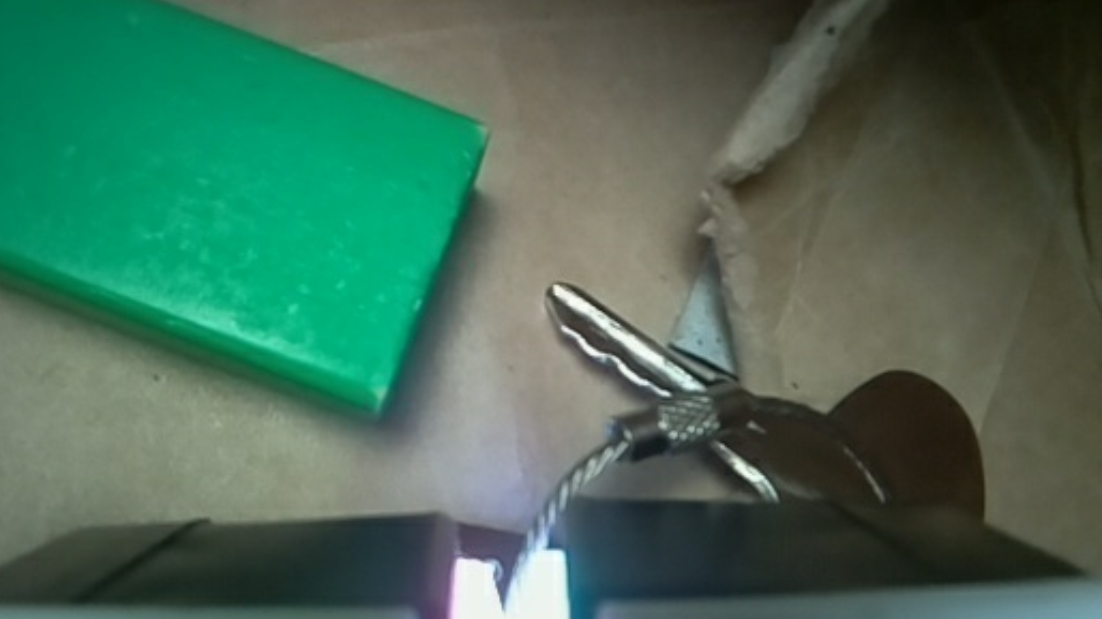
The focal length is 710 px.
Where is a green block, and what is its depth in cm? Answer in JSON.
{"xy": [146, 155], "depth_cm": 6.1}
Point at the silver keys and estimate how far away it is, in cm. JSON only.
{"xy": [736, 420], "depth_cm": 7.7}
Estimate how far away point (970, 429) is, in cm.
8.0
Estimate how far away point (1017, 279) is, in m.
0.085
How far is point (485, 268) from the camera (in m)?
0.079
